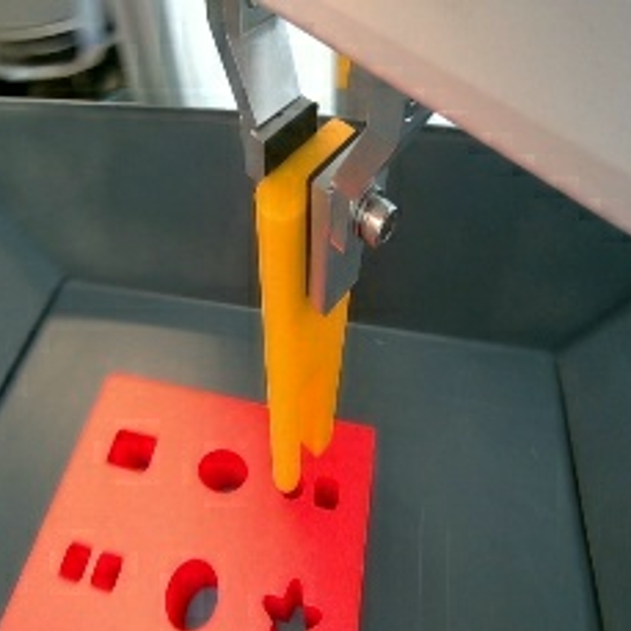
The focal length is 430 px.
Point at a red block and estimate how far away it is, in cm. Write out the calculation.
Pixel: (166, 502)
Opposite edges: (37, 539), (361, 567)
Span in the image = √((361 - 37)² + (567 - 539)²) = 325 px
True span ≈ 22.8 cm
Distance = focal length × true span / span in the image = 430 × 22.8 / 325 = 30.2 cm
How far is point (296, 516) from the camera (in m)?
0.30
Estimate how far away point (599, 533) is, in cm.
31.9
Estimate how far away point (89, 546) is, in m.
0.30
